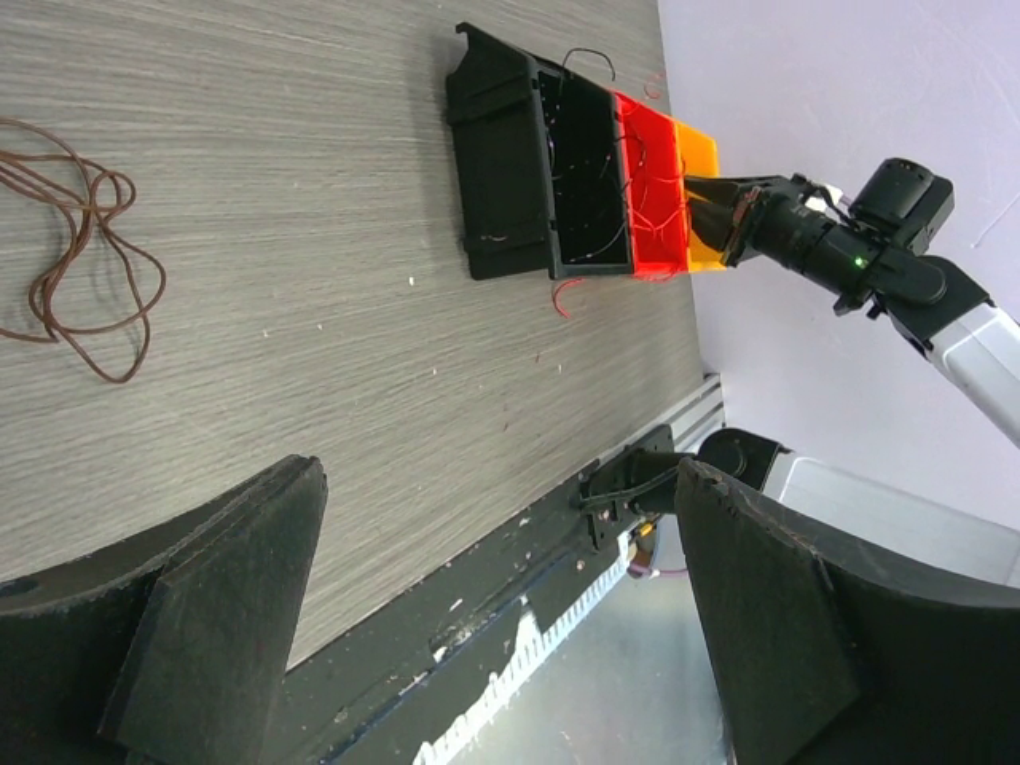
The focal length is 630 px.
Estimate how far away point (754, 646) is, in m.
0.100
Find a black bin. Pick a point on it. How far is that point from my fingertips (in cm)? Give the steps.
Where the fingertips would meet: at (497, 462), depth ≈ 14.9 cm
Black bin: at (536, 128), depth ≈ 39.7 cm
Forward = object depth − fingertip depth = 39.7 − 14.9 = 24.8 cm
Right of the fingertips ≈ 1.9 cm
Down from the fingertips ≈ -18.2 cm
Total distance = √(forward² + right² + down²) = √(24.8² + 1.9² + (-18.2)²) = 30.8 cm
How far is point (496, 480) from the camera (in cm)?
47.3
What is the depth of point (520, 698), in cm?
48.5
